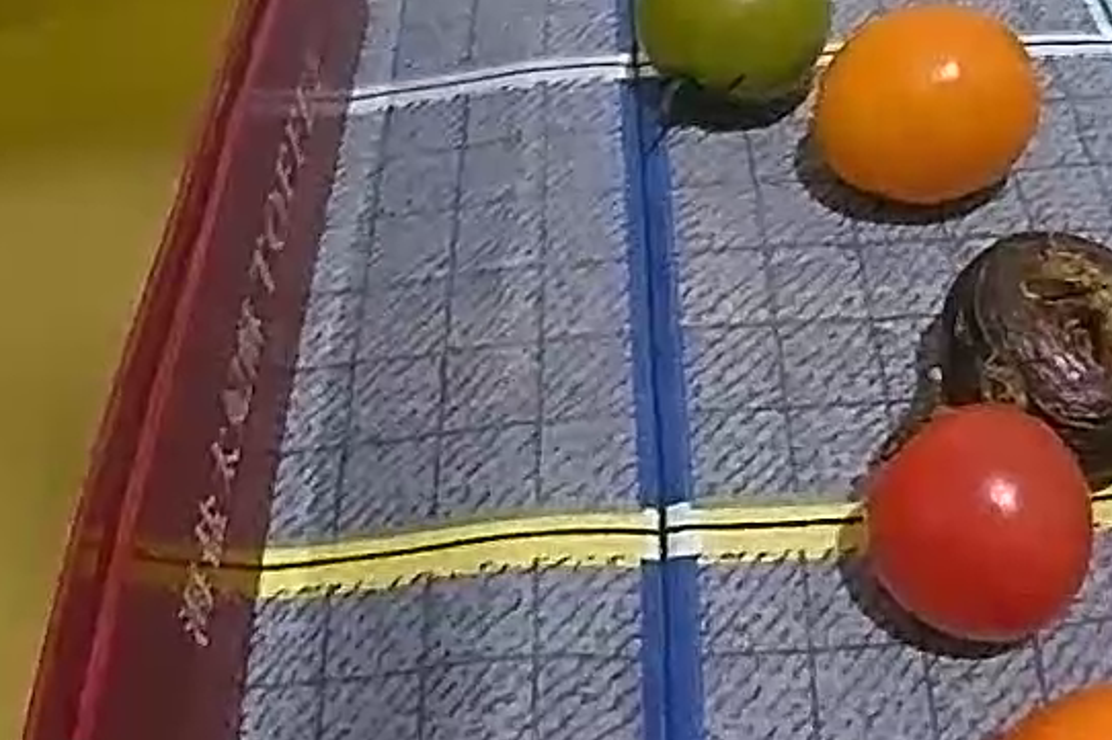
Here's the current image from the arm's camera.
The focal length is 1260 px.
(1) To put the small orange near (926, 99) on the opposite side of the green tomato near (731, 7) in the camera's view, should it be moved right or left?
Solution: left
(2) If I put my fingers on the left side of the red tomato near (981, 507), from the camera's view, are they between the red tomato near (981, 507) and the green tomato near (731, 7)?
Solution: yes
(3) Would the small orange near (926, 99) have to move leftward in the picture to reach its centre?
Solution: yes
